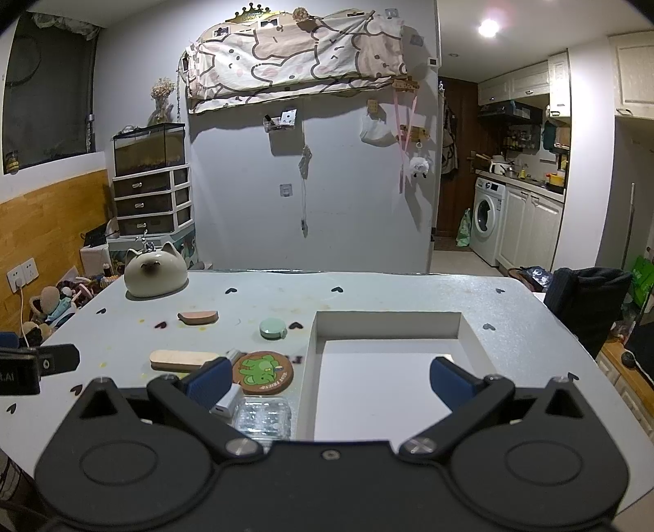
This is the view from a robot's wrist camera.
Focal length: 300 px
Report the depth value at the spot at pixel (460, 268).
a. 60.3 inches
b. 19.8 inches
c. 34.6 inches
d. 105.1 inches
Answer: d
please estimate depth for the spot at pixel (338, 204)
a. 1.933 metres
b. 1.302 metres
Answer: b
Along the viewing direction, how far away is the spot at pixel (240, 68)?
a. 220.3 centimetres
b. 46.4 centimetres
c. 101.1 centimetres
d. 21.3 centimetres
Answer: c
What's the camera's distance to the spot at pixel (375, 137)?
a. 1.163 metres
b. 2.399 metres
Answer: a
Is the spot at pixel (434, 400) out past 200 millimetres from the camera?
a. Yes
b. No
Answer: a
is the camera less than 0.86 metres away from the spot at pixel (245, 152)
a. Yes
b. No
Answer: b
